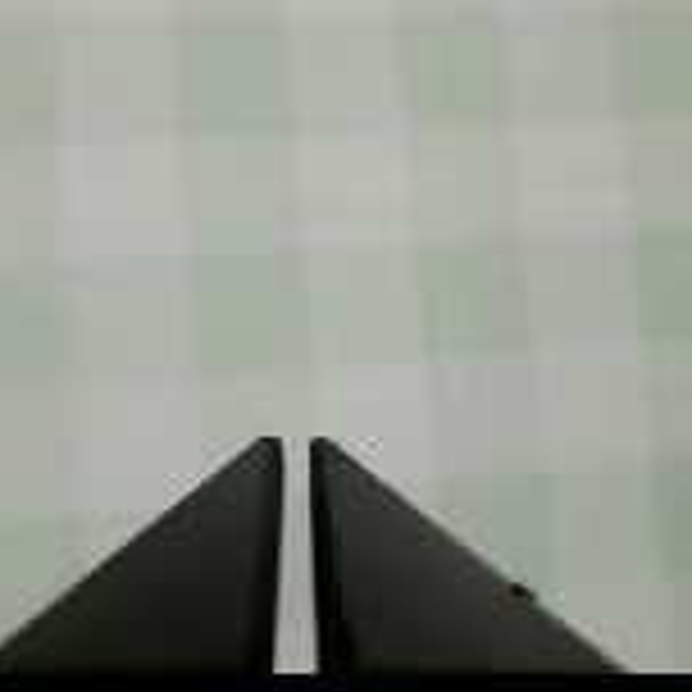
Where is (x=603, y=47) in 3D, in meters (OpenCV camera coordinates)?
(0.092, -0.107, 0.390)

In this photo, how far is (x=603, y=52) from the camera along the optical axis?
390 mm

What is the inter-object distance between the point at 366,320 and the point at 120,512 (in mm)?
101

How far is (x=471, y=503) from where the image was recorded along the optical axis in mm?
369

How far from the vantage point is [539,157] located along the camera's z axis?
0.382 m

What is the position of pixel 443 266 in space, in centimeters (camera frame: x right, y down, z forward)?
(3.3, -2.7, 37.3)

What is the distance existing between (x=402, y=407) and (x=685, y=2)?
182 millimetres

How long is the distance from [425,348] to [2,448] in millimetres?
141

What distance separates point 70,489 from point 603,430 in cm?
17.9

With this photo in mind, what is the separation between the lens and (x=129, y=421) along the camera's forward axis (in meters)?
0.349

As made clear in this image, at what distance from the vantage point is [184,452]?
0.351 meters

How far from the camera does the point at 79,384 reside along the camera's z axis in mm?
346

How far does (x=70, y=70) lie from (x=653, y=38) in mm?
206

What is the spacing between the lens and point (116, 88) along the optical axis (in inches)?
13.98

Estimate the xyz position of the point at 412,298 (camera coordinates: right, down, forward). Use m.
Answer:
(0.022, -0.016, 0.370)

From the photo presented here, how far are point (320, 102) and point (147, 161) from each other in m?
0.062

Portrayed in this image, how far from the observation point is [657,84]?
1.289ft

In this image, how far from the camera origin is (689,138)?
1.292 feet
